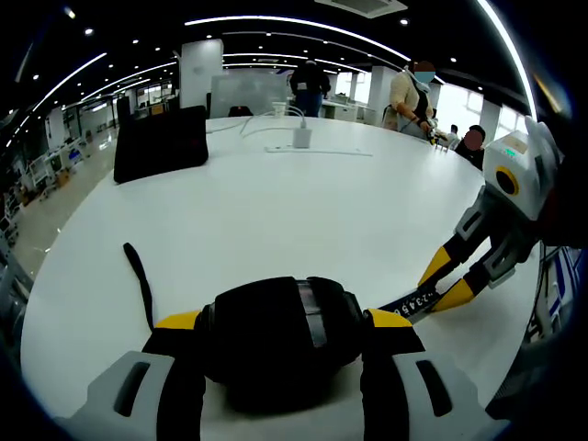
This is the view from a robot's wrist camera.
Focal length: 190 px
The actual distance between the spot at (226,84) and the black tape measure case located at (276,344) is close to 122 cm.
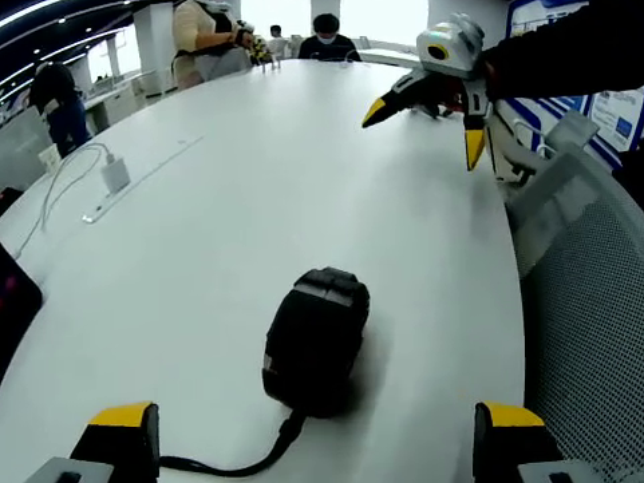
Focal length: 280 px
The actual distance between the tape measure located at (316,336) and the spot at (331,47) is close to 199 cm.
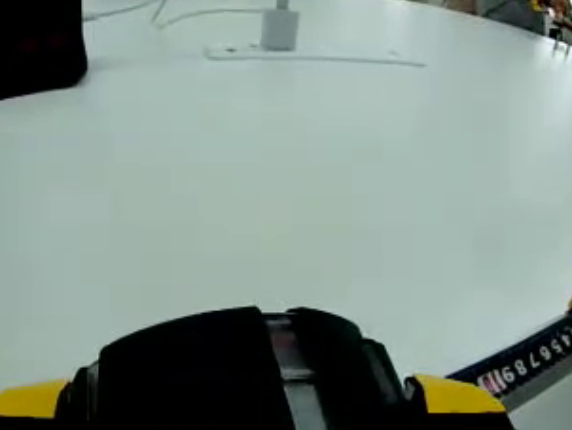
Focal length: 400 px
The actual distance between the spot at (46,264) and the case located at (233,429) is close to 17 cm.
